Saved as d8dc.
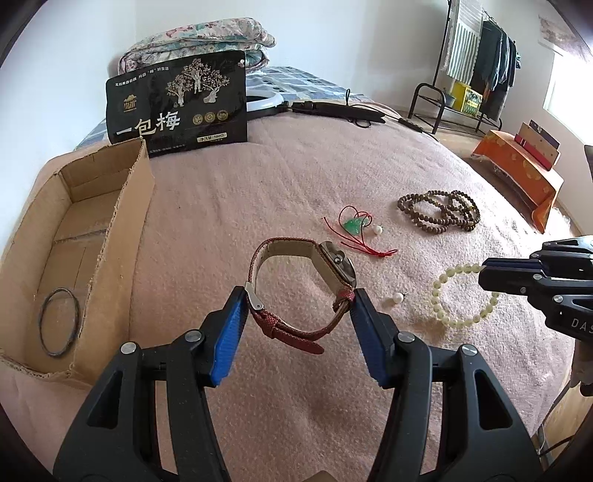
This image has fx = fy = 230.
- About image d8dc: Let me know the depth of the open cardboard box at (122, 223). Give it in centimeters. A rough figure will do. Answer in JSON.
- {"value_cm": 14}
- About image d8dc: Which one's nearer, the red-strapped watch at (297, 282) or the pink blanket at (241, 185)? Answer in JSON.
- {"value": "red-strapped watch"}
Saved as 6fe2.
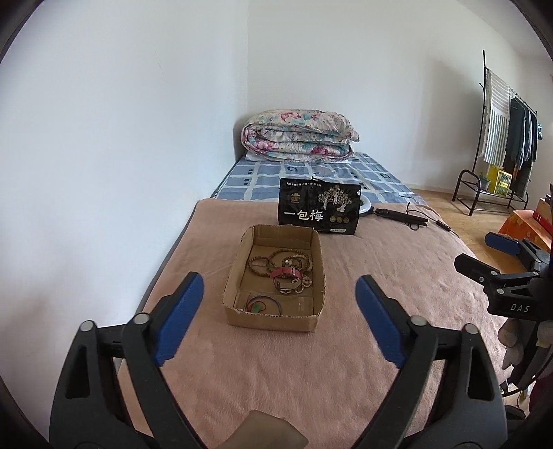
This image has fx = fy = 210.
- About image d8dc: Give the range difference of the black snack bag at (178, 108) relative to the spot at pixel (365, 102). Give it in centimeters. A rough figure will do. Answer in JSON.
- {"value_cm": -31}
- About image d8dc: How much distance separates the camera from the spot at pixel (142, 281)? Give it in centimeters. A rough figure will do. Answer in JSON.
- {"value_cm": 16}
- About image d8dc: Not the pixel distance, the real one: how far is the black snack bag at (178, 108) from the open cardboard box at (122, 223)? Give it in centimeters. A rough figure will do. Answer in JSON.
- {"value_cm": 23}
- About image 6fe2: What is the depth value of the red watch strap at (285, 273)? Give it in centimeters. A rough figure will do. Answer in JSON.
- {"value_cm": 40}
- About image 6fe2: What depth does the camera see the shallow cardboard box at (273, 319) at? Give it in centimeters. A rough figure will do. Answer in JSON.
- {"value_cm": 32}
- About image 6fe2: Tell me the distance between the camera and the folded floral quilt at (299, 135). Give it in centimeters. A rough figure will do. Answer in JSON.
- {"value_cm": 124}
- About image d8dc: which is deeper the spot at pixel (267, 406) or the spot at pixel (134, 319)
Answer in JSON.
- {"value": "spot at pixel (134, 319)"}
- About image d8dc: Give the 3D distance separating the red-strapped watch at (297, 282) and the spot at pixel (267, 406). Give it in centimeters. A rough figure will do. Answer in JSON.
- {"value_cm": 10}
